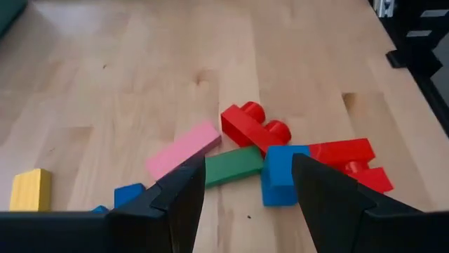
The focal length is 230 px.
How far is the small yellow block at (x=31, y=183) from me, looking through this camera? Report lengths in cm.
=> About 20.5 cm.
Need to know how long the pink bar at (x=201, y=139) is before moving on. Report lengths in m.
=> My estimate is 0.073 m.
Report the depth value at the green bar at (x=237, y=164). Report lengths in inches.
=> Roughly 8.1 in.
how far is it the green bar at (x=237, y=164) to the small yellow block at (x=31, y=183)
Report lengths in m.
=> About 0.188 m.
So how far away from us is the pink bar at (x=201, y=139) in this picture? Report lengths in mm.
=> 222 mm, roughly.
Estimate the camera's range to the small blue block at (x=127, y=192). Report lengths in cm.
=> It's 19.7 cm away.
